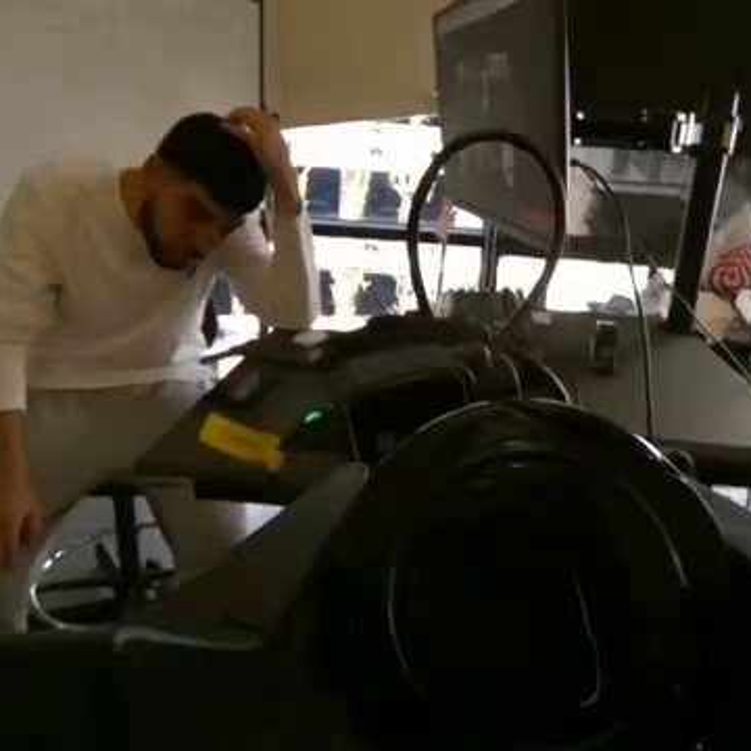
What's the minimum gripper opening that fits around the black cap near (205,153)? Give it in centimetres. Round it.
about 9cm
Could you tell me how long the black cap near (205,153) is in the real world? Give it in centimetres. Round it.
about 16cm
